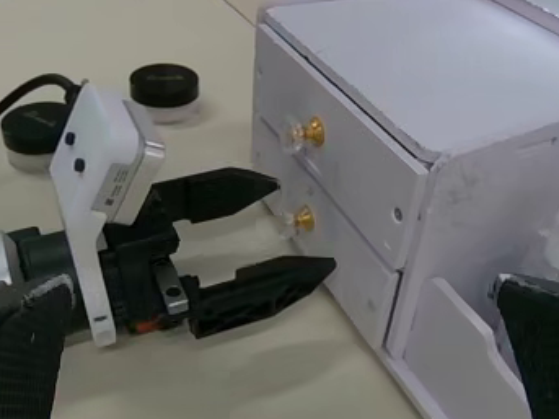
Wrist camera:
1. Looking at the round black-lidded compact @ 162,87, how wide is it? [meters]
0.050 m.
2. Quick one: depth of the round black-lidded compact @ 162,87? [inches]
18.3 in.
